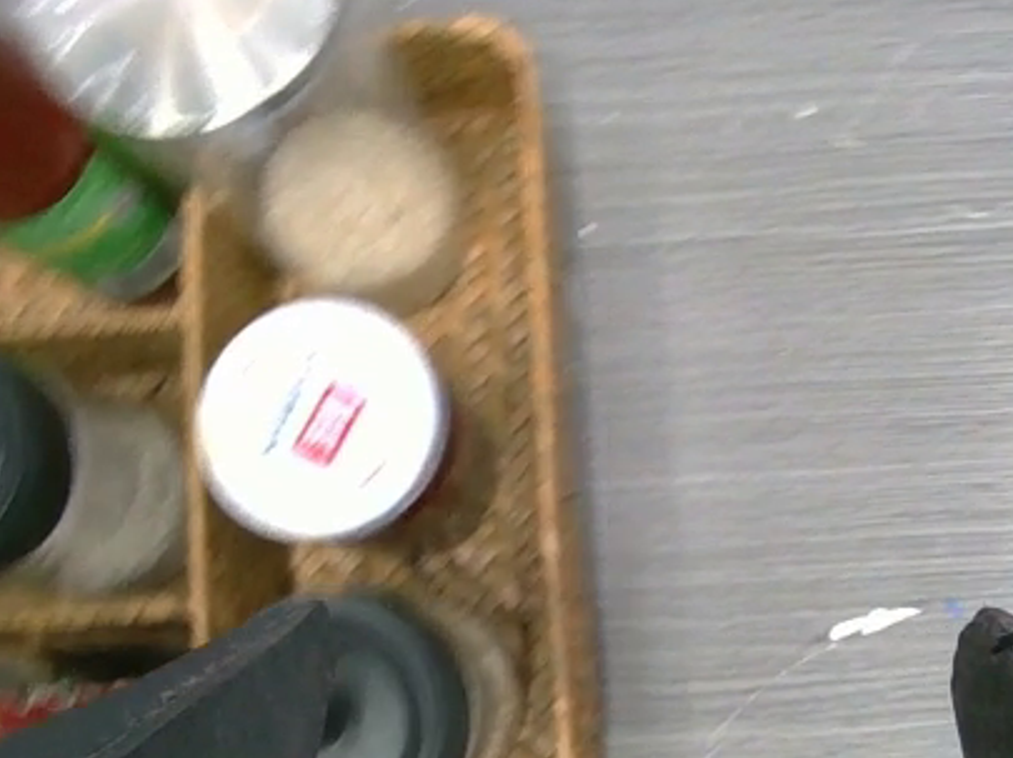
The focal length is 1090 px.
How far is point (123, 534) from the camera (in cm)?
31.4
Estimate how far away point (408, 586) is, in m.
0.364
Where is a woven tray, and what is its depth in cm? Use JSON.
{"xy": [126, 351], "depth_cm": 34.0}
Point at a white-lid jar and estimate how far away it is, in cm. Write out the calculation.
Position in the image: (326, 414)
Edges: (196, 420), (451, 420)
Apparent size = 451 - 196 = 255 px
Actual size ~ 6.5 cm
Distance = focal length * actual size / apparent size = 1090 * 6.5 / 255 = 27.8 cm
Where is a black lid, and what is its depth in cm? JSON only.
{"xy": [391, 756], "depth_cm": 24.7}
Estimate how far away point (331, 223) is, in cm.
33.8
